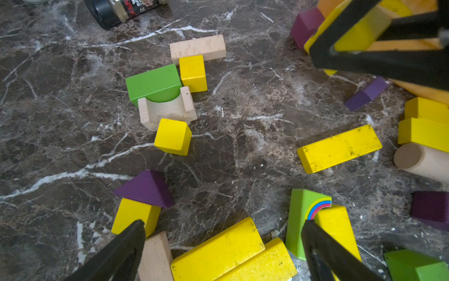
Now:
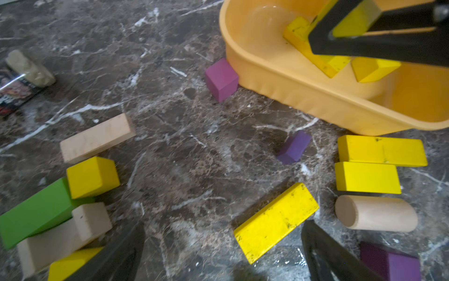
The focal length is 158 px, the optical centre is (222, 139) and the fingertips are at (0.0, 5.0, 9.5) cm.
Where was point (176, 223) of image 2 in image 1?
[248, 130]
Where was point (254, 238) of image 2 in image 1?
[319, 153]
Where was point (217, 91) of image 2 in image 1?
[307, 31]
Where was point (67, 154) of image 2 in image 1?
[174, 54]
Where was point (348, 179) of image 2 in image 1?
[414, 132]
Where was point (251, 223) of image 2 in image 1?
[318, 142]
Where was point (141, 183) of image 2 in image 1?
[224, 93]
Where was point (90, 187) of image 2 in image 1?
[195, 75]
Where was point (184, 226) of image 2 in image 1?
[255, 134]
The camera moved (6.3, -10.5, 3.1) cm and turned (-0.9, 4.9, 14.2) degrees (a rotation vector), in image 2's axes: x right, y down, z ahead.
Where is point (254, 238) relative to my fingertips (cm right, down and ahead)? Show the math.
In image 1: (319, 153)
Lens distortion: small
With the camera's turn undone = (319, 153) rotated by (0.9, -4.9, -14.2) degrees = (302, 128)
Disparity in y = 128 - 238 = -110 px
Pixels from centre = 128 - 139 = -11 px
Depth = (focal length * move down - pixels from centre * move ahead) / disparity = (158 * (-10.5) - (-11) * 3.1) / (-110) = (-1659 - (-34.1)) / (-110) = -1624.9 / (-110) = 14.8 cm
Right of the camera ≈ 3.0 cm
Down from the camera ≈ 8.7 cm
From the fingertips = (right, down, depth) - fingertips = (3.0, 8.7, 14.8) - (0.0, 5.0, 9.5) = (3.0, 3.7, 5.3) cm
Would the fingertips close on that exact spot? no
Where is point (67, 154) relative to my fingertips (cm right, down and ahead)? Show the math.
In image 1: (174, 54)
Lens distortion: small, but non-square pixels can throw off triangulation
Depth by eye ≈ 17.3 cm
Right of the camera = (x - centre x) * depth / focal length = (67 - 222) * 17.3 / 158 = -17.0 cm
Down from the camera = (y - centre y) * depth / focal length = (154 - 139) * 17.3 / 158 = 1.6 cm
From the fingertips = (right, down, depth) - fingertips = (-17.0, 1.6, 17.3) - (0.0, 5.0, 9.5) = (-17.0, -3.4, 7.8) cm
Would the fingertips close on that exact spot? no
